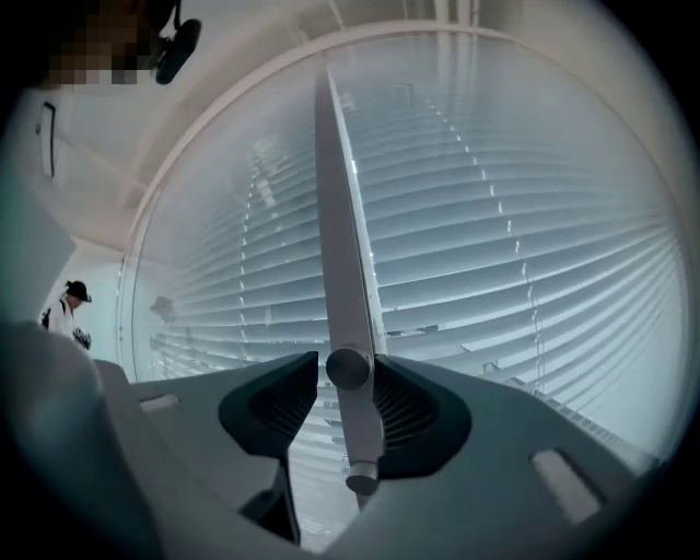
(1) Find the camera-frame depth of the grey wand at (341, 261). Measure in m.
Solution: Its depth is about 0.120m.
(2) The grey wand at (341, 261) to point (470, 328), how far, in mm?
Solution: About 121mm, straight-line.
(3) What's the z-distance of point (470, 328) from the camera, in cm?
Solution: 11.8cm from the camera.
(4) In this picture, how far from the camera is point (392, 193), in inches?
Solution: It's roughly 6.3in from the lens.
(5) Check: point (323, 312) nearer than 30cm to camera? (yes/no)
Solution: yes
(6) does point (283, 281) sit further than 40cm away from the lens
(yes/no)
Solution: no
